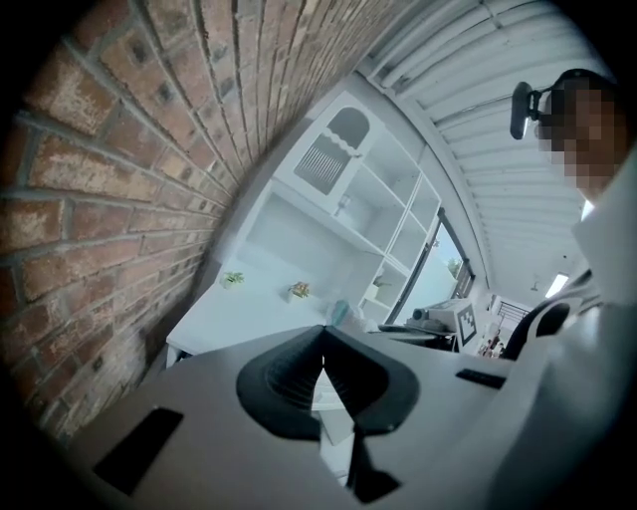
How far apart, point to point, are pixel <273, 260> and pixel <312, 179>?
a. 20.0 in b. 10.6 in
a
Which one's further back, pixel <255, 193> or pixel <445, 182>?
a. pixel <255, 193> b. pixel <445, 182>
b
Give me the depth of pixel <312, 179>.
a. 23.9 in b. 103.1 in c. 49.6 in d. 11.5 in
a
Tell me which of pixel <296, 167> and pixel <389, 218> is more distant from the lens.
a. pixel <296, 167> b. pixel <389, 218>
b
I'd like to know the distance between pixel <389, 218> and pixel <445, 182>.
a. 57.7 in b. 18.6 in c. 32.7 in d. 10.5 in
a
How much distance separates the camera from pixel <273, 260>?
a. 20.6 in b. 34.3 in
b
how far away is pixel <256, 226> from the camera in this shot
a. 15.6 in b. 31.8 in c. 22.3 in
b
